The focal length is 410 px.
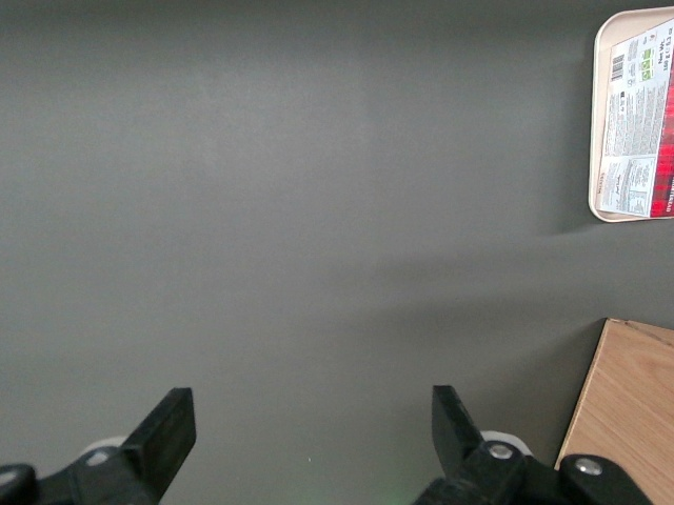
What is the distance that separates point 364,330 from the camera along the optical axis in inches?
23.97

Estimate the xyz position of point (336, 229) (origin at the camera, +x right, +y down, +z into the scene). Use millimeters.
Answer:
(-5, -39, 574)

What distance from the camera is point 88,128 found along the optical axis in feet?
1.782

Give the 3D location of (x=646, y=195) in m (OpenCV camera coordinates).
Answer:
(0.348, -0.071, 0.461)

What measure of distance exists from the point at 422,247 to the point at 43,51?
21.95 inches

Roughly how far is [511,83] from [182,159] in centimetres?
44.4

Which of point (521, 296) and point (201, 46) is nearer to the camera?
point (201, 46)

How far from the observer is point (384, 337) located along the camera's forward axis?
2.005 ft

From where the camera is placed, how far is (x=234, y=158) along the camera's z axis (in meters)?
0.551

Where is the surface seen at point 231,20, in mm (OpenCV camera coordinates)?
(-137, -299, 511)

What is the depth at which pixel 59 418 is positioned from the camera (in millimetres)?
642

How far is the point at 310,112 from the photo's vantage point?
1.761 ft

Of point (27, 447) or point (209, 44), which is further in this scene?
point (27, 447)

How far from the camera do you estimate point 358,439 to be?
65.4 centimetres

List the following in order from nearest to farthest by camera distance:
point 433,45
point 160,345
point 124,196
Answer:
point 433,45
point 124,196
point 160,345

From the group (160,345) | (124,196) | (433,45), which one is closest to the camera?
(433,45)

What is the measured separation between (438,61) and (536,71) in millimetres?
126

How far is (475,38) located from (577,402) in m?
0.548

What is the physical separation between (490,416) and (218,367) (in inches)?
17.08

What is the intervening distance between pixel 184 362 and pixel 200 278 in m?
0.139

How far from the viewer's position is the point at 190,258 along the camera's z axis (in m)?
0.584

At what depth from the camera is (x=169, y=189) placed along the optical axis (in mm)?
562

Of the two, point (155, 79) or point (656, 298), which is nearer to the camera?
point (155, 79)
